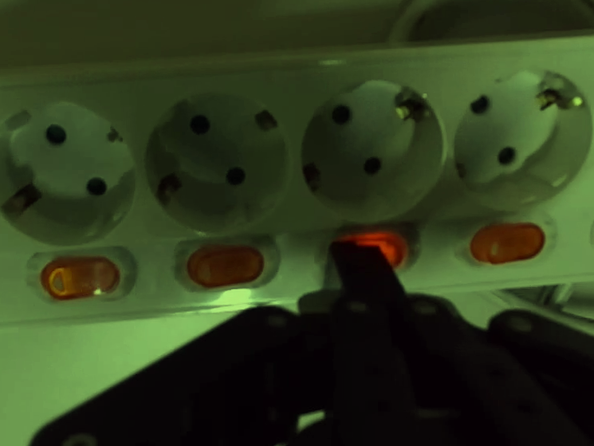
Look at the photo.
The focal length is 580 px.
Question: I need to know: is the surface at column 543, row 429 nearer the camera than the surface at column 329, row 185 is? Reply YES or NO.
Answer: YES

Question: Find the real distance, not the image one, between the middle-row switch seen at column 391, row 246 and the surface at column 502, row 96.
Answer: about 54 mm

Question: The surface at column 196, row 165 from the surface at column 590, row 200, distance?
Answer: about 116 mm

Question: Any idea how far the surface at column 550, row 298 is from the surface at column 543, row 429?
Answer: about 156 mm

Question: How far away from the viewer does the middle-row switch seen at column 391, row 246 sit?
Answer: about 174 mm

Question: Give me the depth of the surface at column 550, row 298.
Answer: about 230 mm

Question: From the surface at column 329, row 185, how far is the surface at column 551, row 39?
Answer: about 72 mm

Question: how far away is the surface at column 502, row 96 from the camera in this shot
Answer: about 175 mm

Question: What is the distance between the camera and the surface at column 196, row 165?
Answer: about 174 mm

